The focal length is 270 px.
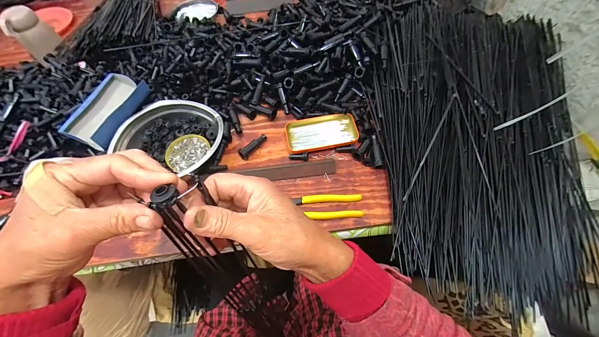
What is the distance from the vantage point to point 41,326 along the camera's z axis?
209 mm

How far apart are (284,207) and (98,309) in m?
1.020

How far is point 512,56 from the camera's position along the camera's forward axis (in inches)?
21.36

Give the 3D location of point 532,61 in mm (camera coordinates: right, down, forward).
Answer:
(469, -216, 538)

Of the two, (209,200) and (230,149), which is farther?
(230,149)

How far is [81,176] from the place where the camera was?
18.7cm

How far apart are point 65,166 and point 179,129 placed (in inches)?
15.65

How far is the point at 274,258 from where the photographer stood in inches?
8.55

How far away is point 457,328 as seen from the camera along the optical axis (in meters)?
0.285

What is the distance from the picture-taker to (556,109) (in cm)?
51.0

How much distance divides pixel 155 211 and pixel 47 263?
2.91 inches

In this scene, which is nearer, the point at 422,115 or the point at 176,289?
the point at 422,115

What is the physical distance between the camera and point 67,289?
233 mm

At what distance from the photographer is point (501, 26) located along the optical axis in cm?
57.9

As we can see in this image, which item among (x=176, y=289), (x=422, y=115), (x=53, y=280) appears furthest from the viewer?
(x=176, y=289)

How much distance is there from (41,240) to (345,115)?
1.667 ft

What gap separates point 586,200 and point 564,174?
54mm

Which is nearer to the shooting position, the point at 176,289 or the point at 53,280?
the point at 53,280

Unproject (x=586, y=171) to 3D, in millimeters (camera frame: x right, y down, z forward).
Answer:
(551, 6, 513)

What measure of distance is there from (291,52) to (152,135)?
35.0cm

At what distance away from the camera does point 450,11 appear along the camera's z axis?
611mm

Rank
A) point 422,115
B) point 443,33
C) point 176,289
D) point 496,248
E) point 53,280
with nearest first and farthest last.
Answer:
point 53,280, point 496,248, point 422,115, point 443,33, point 176,289

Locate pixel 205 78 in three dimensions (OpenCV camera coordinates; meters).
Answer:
(-0.213, -0.203, 0.604)
